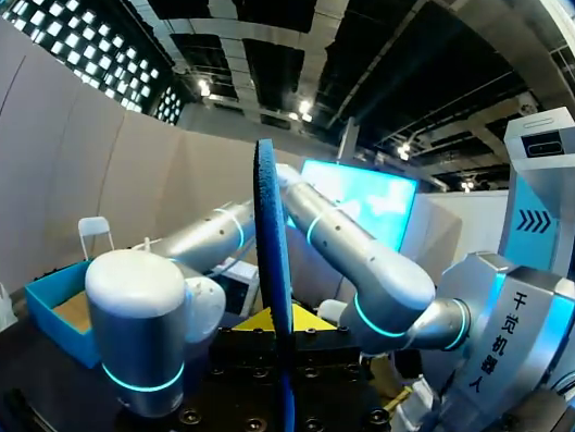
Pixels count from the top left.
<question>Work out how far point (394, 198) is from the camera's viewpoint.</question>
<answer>In this image, the depth of point (394, 198) is roughly 1628 mm.</answer>
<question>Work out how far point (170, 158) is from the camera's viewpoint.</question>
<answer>In this image, the depth of point (170, 158) is roughly 2464 mm.</answer>
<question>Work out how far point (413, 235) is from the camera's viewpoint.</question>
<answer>In this image, the depth of point (413, 235) is roughly 2231 mm.</answer>
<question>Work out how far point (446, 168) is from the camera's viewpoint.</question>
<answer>In this image, the depth of point (446, 168) is roughly 6320 mm.</answer>
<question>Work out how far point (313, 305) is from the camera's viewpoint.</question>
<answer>In this image, the depth of point (313, 305) is roughly 2221 mm.</answer>
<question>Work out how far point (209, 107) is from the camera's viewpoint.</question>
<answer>In this image, the depth of point (209, 107) is roughly 7969 mm.</answer>
